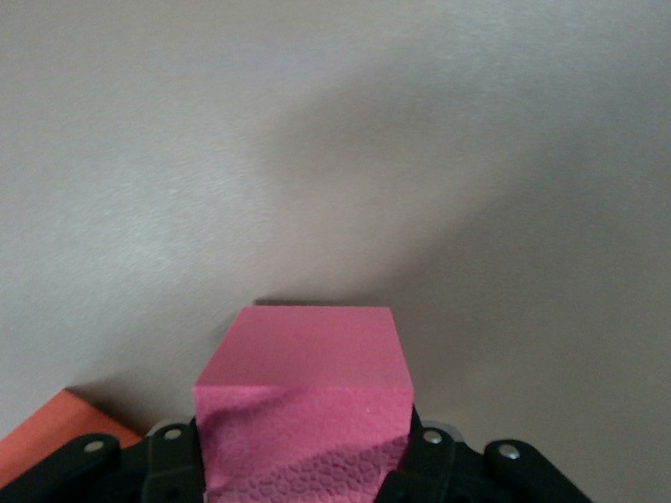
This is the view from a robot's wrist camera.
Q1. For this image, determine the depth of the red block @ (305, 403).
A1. around 11.3 cm

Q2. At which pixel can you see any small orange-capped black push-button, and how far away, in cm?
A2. I can't tell, because I don't see any small orange-capped black push-button.

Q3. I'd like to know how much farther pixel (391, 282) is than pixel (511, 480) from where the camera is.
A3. around 7.6 cm

